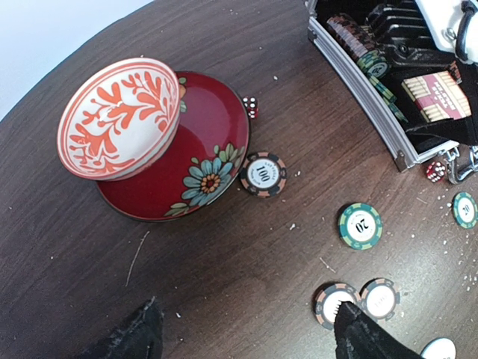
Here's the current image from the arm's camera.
<question>Which half of the photo could be discarded by mistake without losing the green chip at <464, 209>, left or right?</question>
<answer>left</answer>
<question>If the camera rolled a full turn around its lens axis, which side of the image would the green chip at <464, 209> be on, right or left?</question>
<answer>right</answer>
